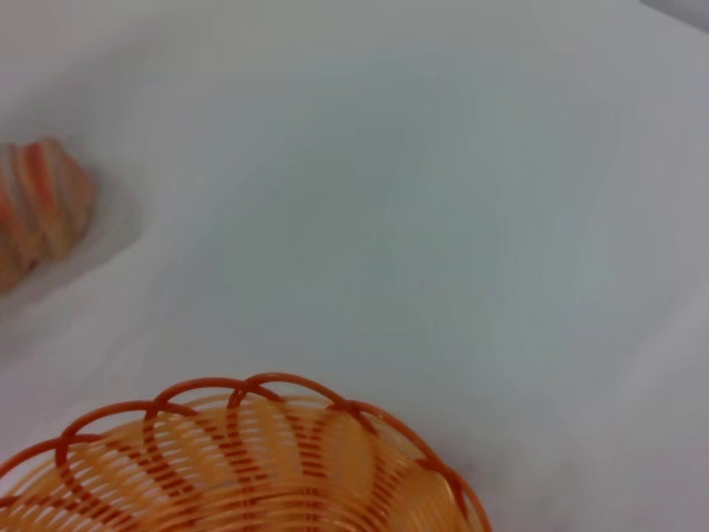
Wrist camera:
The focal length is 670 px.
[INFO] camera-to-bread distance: 32.5 centimetres
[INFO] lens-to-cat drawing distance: cat drawing not visible
